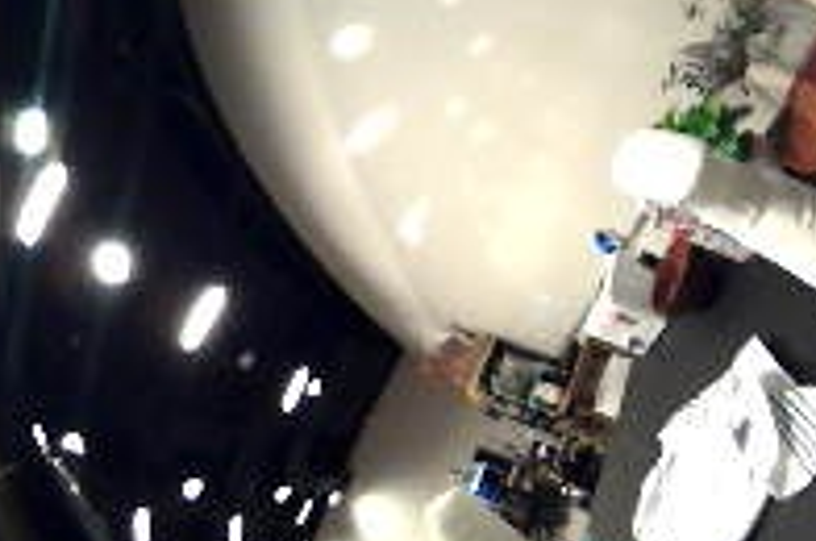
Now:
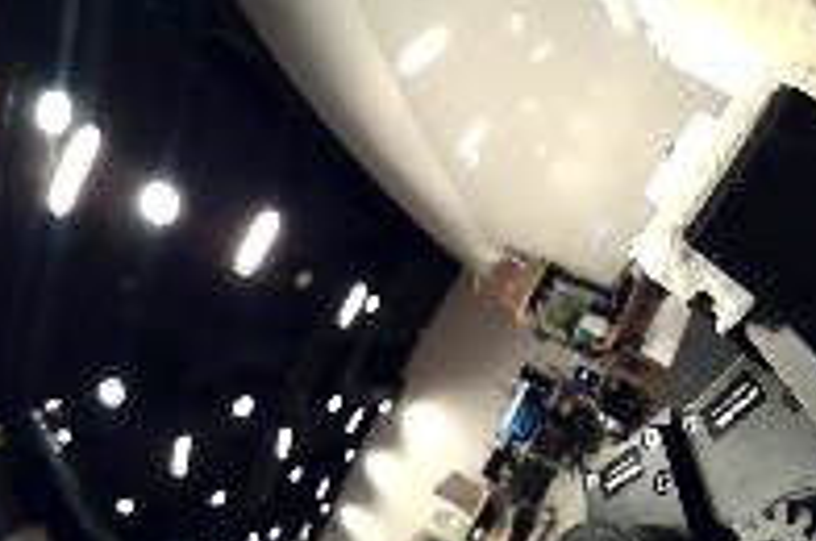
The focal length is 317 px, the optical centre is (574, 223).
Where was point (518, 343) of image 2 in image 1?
[468, 429]
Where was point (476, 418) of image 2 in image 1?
[432, 509]
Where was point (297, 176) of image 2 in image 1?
[240, 252]
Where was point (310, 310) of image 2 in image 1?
[253, 393]
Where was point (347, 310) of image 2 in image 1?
[289, 395]
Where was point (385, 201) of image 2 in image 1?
[324, 282]
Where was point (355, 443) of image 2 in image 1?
[308, 535]
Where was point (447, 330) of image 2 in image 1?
[392, 417]
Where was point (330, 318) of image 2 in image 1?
[273, 402]
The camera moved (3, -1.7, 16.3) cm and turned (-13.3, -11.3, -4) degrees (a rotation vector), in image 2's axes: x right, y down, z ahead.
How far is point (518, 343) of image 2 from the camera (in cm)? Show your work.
Match in image 1: (468, 429)
Lens distortion: too large to triangulate
Depth ~ 602.3 cm
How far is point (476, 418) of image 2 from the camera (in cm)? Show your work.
Match in image 1: (432, 509)
Lens distortion: too large to triangulate
Depth ~ 530.1 cm
